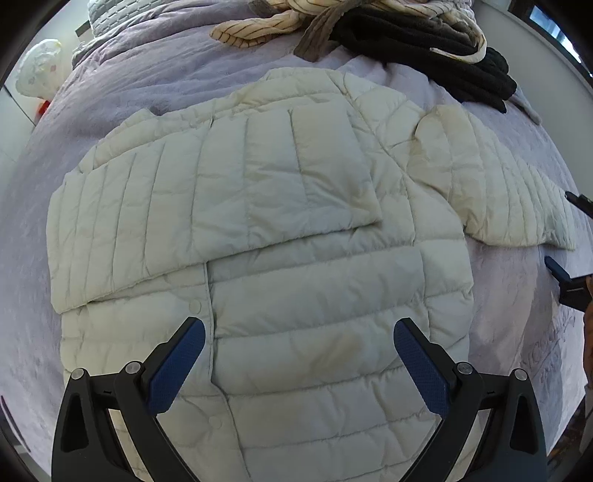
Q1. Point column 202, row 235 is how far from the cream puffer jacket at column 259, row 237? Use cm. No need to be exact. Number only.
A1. 4

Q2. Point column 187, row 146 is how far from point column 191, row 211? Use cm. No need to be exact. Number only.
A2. 7

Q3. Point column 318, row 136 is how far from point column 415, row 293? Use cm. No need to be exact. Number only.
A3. 14

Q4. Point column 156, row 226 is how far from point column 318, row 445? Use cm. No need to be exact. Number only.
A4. 20

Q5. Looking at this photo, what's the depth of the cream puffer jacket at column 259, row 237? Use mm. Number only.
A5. 151

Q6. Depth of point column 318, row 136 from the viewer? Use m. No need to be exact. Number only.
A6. 0.17

